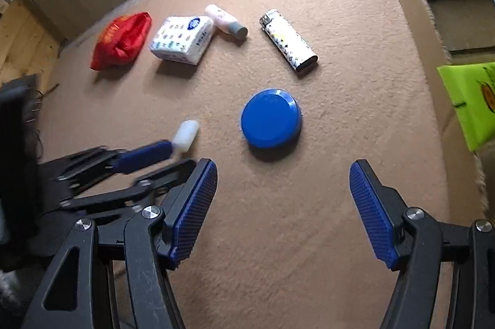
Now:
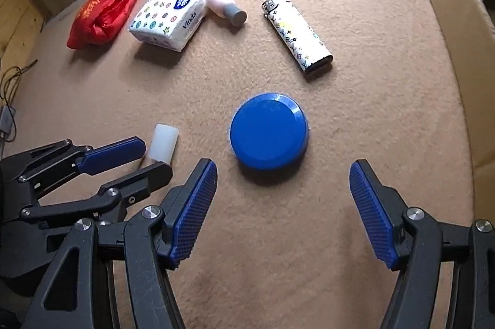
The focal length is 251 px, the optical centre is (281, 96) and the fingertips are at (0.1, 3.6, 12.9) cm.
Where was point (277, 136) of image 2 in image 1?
[277, 122]
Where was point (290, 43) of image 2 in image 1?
[283, 49]
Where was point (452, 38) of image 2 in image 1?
[414, 30]
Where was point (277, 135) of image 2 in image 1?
[277, 121]
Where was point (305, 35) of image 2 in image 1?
[294, 41]
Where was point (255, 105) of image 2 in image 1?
[259, 99]
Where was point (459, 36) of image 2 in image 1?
[417, 27]
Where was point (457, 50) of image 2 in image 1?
[419, 40]
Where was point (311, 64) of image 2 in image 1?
[300, 64]
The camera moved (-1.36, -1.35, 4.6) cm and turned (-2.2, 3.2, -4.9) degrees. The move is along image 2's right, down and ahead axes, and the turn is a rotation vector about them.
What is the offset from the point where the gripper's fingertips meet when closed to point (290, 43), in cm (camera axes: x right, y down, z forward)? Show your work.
In image 1: (283, 49)
Lens distortion: small
With the camera's turn undone = (283, 49) rotated by (2.2, -3.2, 4.9) degrees = (273, 39)
Parallax in x = 273 − 290 = -17 px
Pixels from centre = 273 − 281 = -8 px
Depth = (focal length × move right − pixels from centre × move ahead) / parallax = (251 × (-1.36) − (-8) × 4.6) / (-17) = (-341.36 − (-36.8)) / (-17) = -304.56 / (-17) = 17.9 cm
Right of the camera = (x − centre x) × depth / focal length = (290 − 281) × 17.9 / 251 = 0.6 cm
Down from the camera = (y − centre y) × depth / focal length = (43 − 96) × 17.9 / 251 = -3.8 cm
From the fingertips = (right, down, depth) − fingertips = (0.6, -3.8, 17.9) − (0.1, 3.6, 12.9) = (0.5, -7.4, 5.0) cm
Is that point where the fingertips would close? no
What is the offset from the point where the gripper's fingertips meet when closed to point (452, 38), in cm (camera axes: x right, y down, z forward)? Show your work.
In image 1: (414, 30)
Lens distortion: too large to triangulate
Estimated depth ≈ 14.4 cm
Right of the camera ≈ 12.1 cm
Down from the camera ≈ -4.1 cm
From the fingertips = (right, down, depth) − fingertips = (12.1, -4.1, 14.4) − (0.1, 3.6, 12.9) = (12.0, -7.7, 1.5) cm
Is that point where the fingertips would close? no
